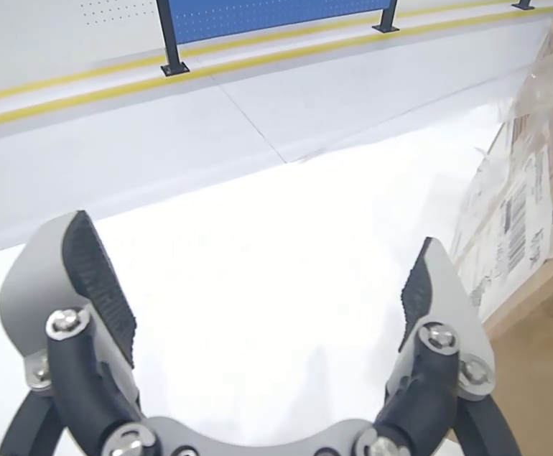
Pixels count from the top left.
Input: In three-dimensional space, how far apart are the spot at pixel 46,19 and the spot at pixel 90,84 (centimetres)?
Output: 34
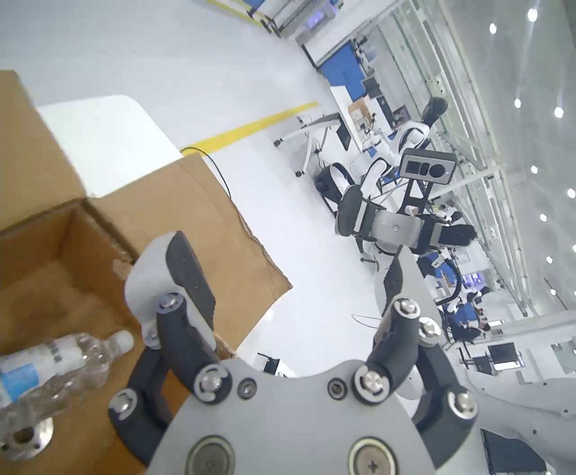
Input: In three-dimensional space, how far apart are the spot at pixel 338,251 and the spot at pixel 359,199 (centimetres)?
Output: 227
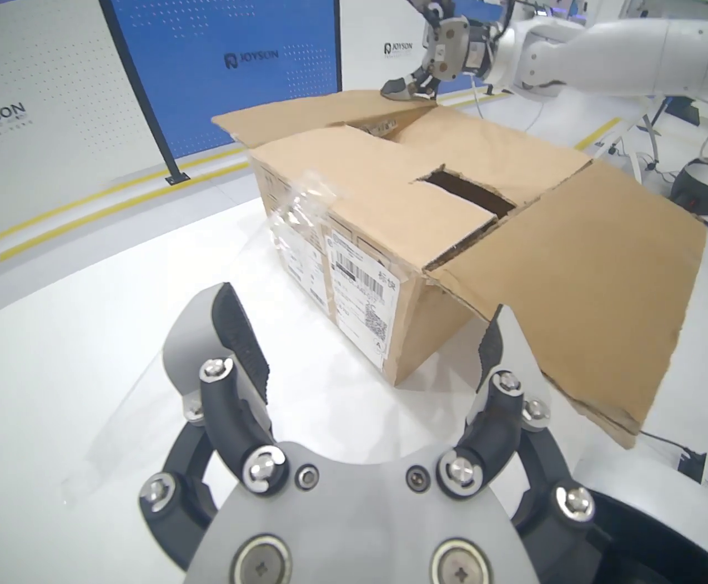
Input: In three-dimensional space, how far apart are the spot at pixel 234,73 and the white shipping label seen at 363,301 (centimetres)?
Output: 223
